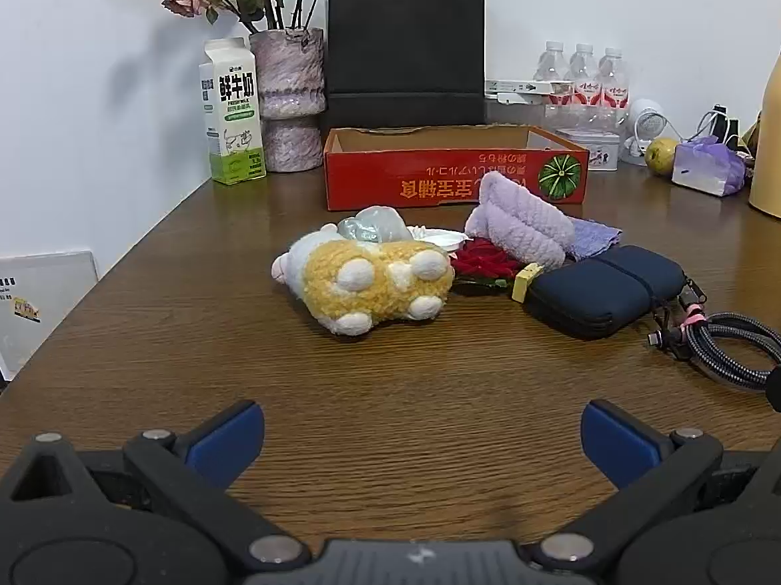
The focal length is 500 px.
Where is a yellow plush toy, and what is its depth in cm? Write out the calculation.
Position in the image: (353, 286)
Edges: (349, 335), (368, 243)
Apparent size = √((368 - 349)² + (335 - 243)²) = 94 px
True size ≈ 6.2 cm
Distance from the camera = focal length × true size / apparent size = 500 × 6.2 / 94 = 33.0 cm
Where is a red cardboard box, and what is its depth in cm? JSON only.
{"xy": [423, 166], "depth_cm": 57.1}
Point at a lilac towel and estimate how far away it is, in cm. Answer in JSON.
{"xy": [531, 230], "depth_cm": 37.6}
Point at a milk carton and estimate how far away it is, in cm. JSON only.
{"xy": [227, 76], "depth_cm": 67.3}
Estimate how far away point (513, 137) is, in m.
0.80
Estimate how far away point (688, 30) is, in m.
0.85
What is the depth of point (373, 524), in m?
0.19
